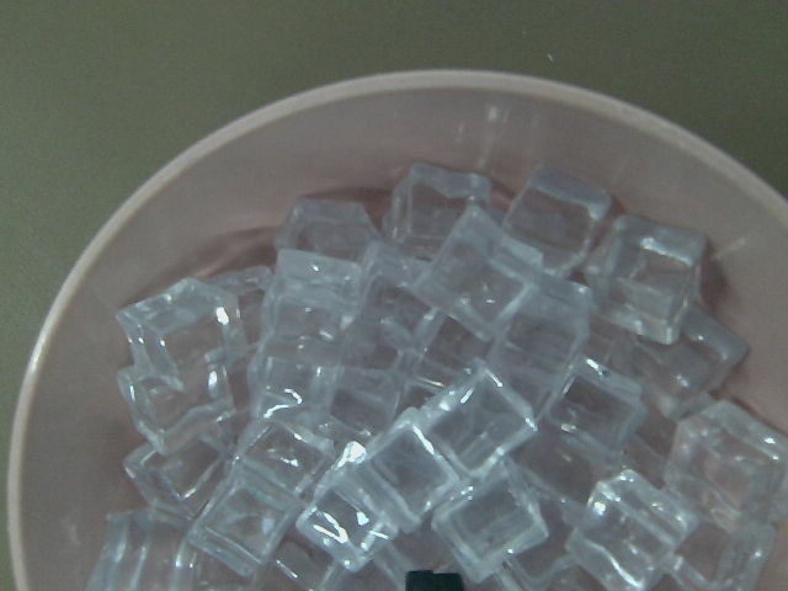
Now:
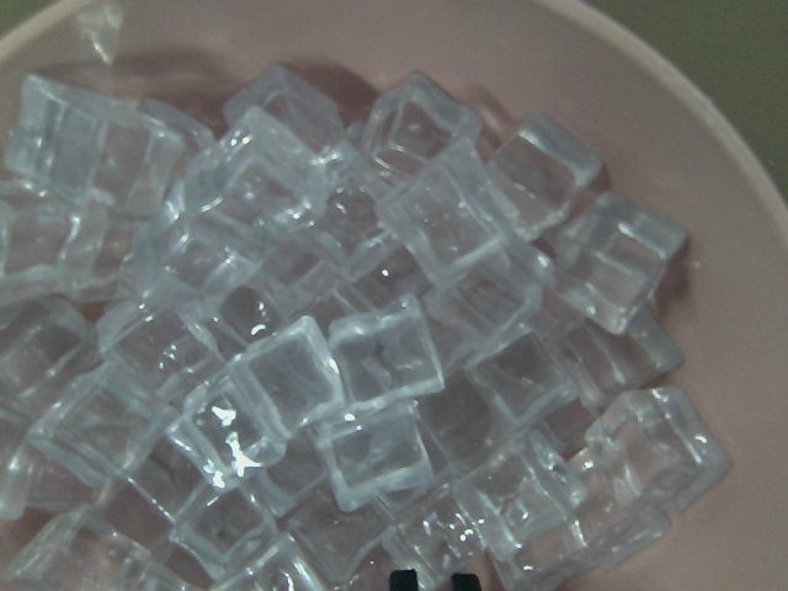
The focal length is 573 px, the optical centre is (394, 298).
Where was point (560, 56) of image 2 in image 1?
[535, 121]
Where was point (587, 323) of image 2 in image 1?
[640, 339]
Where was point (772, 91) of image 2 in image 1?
[781, 54]
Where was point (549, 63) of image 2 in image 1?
[528, 128]
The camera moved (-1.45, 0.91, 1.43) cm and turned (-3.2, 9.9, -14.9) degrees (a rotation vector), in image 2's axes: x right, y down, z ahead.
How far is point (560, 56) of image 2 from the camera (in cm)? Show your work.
Same point in image 1: (535, 121)
Lens distortion: small
Corrected for the turn = (535, 121) rotated by (3.2, -9.9, 14.9) degrees = (480, 121)
Parallax in x = 480 - 560 = -80 px
Pixels from centre = 480 - 394 = 86 px
Depth = (focal length · move right - pixels from centre · move ahead) / parallax = (573 · (-1.45) - 86 · 1.43) / (-80) = (-830.85 - 122.98) / (-80) = -953.83 / (-80) = 11.9 cm
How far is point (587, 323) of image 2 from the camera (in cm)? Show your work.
Same point in image 1: (640, 339)
Lens distortion: small
Corrected for the turn = (640, 339) rotated by (3.2, -9.9, 14.9) degrees = (517, 352)
Parallax in x = 517 - 587 = -70 px
Pixels from centre = 517 - 394 = 123 px
Depth = (focal length · move right - pixels from centre · move ahead) / parallax = (573 · (-1.45) - 123 · 1.43) / (-70) = (-830.85 - 175.89) / (-70) = -1006.74 / (-70) = 14.4 cm
